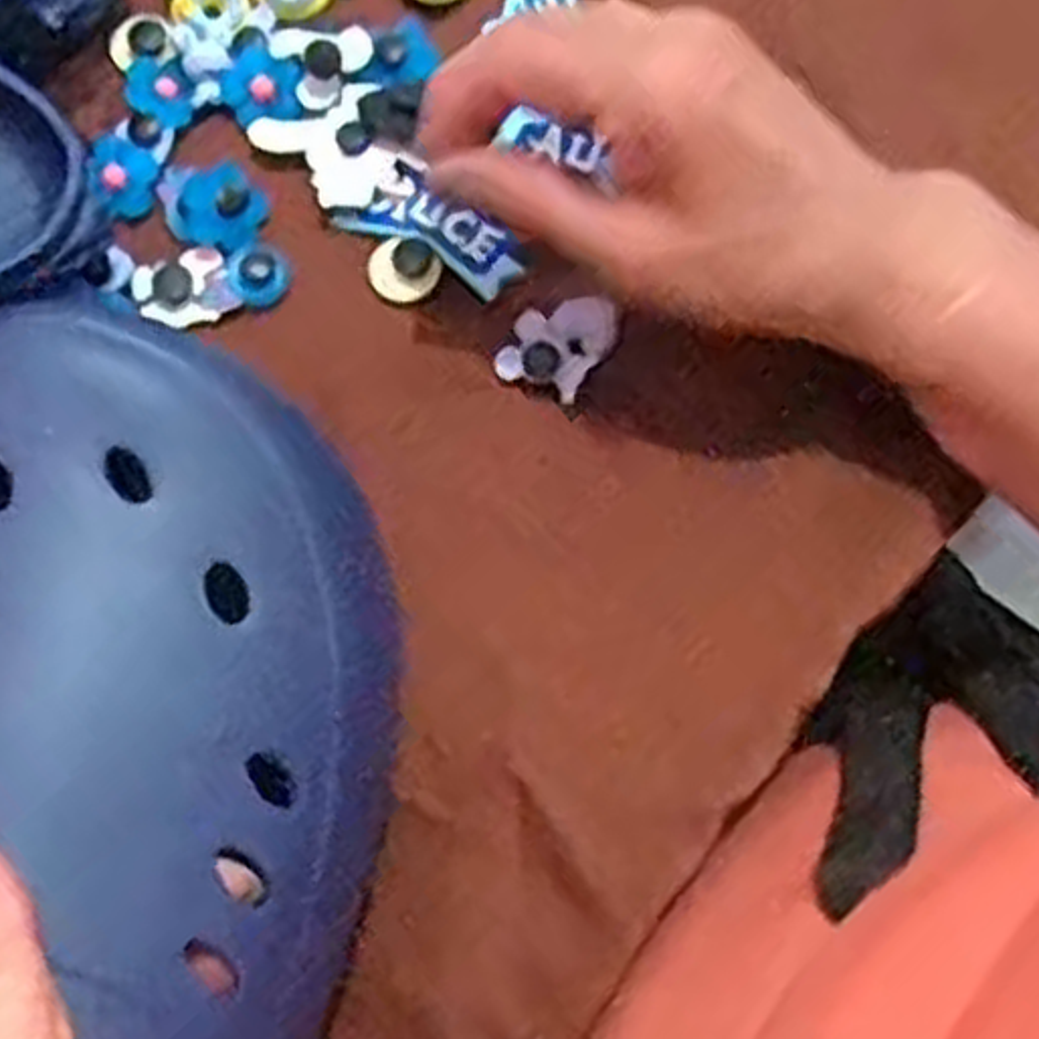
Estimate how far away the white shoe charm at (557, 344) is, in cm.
40.5
